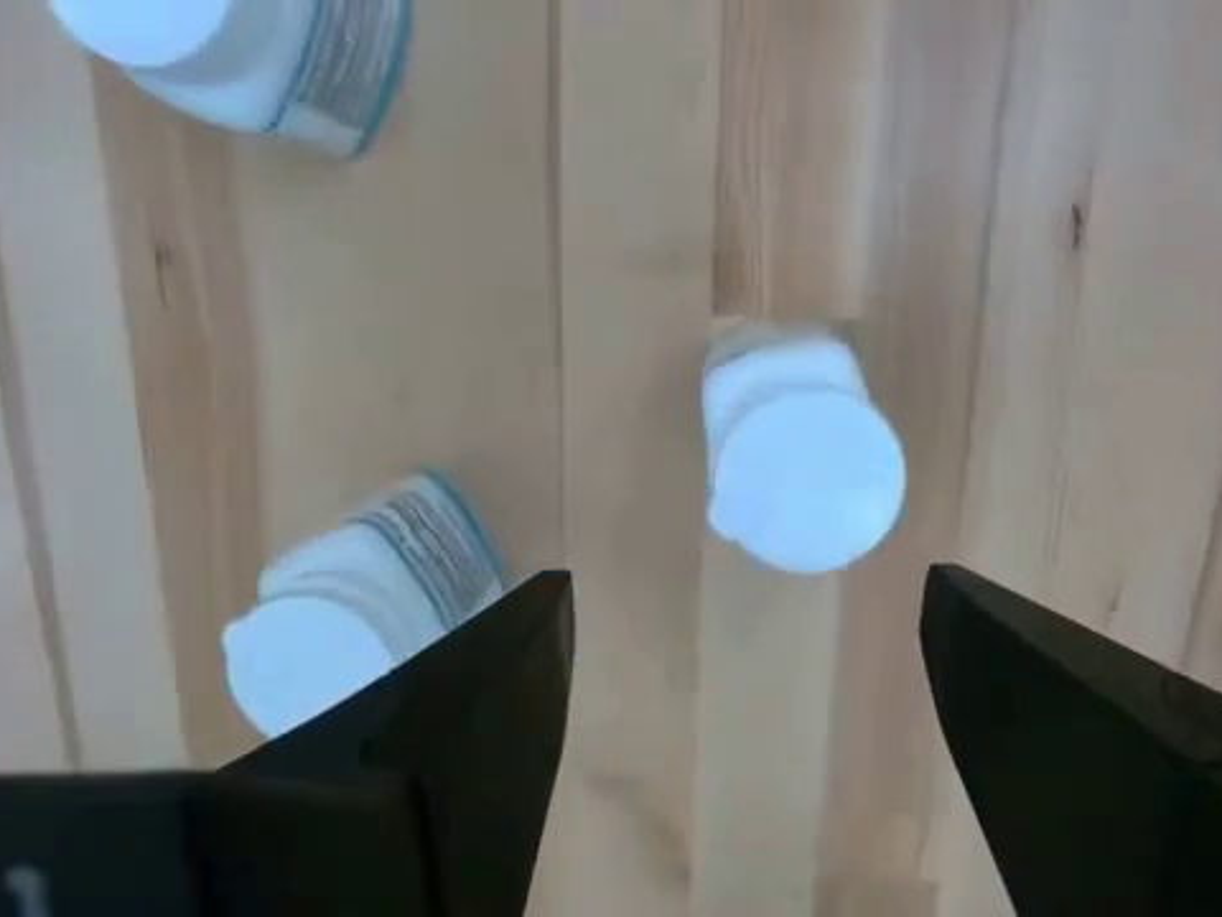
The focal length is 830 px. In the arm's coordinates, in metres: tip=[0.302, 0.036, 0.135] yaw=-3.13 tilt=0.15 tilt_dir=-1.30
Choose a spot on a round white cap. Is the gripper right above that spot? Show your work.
Round white cap: at (800, 469)
Where the gripper would land: (735, 494)
Offset right in the picture ≈ 0.013 m
Offset up in the picture ≈ 0.005 m
Picture right, in the arm's axes = (cos(yaw), sin(yaw)) = (cos(-3.13), sin(-3.13)) = (-1.000, -0.012)
Picture up, in the arm's axes = (-sin(yaw), cos(yaw)) = (0.012, -1.000)
Move = offset right × picture right + offset up × picture up = 0.013 × (-1.000, -0.012) + 0.005 × (0.012, -1.000) = (-0.013, -0.005) m
Target = tip + move = (0.302, 0.036) + (-0.013, -0.005) = (0.289, 0.031) m
Length of the move = √((-0.013)² + (-0.005)²) = 0.014 m
Lined up (within 0.02 m)? 0.014 < 0.02, so yes
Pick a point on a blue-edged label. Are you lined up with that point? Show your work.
Blue-edged label: at (439, 546)
Where the gripper would land: (735, 494)
Offset right in the picture ≈ -0.078 m
Offset up in the picture ≈ -0.028 m
Picture right, in the arm's axes = (cos(yaw), sin(yaw)) = (cos(-3.13), sin(-3.13)) = (-1.000, -0.012)
Picture up, in the arm's axes = (-sin(yaw), cos(yaw)) = (0.012, -1.000)
Move = offset right × picture right + offset up × picture up = -0.078 × (-1.000, -0.012) + (-0.028) × (0.012, -1.000) = (0.078, 0.029) m
Target = tip + move = (0.302, 0.036) + (0.078, 0.029) = (0.380, 0.065) m
Length of the move = √(0.078² + 0.029²) = 0.083 m
Lined up (within 0.02 m)? 0.083 ≥ 0.02, so no
